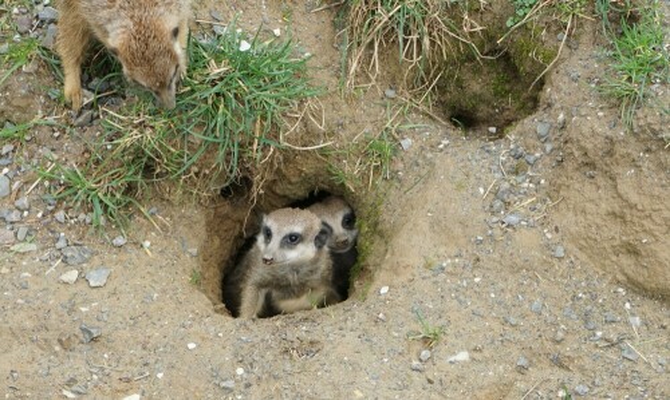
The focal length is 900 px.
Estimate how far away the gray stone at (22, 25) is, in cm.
476.2
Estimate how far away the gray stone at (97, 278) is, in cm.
424.6
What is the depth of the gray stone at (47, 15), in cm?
482.4
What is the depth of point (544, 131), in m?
4.527
